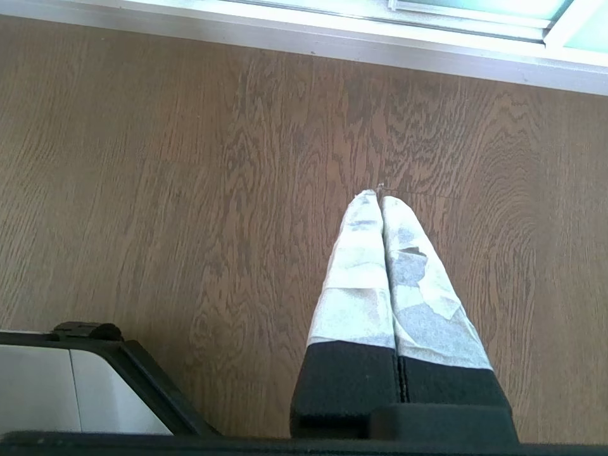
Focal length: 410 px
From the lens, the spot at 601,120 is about 66.7cm away.
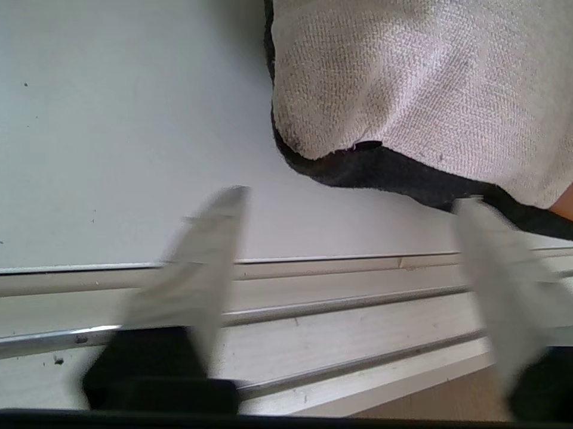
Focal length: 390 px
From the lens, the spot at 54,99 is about 21.2cm away.
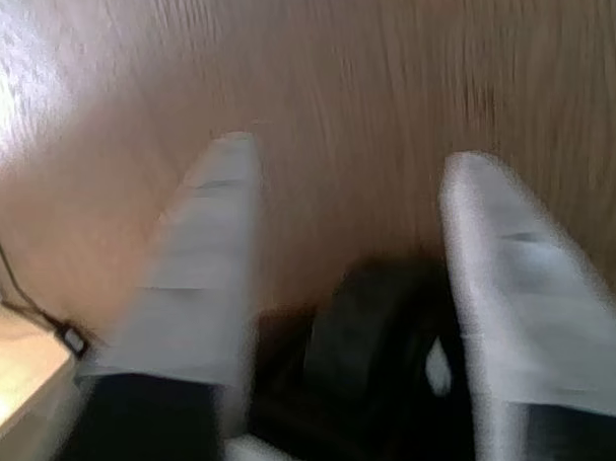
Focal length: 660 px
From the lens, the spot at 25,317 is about 132.2cm away.
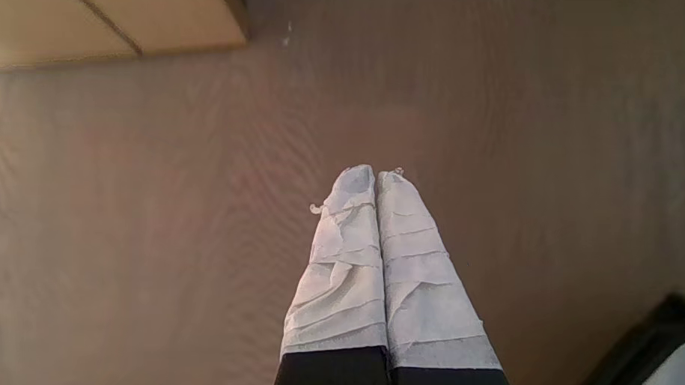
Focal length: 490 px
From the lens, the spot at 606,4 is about 68.7cm away.
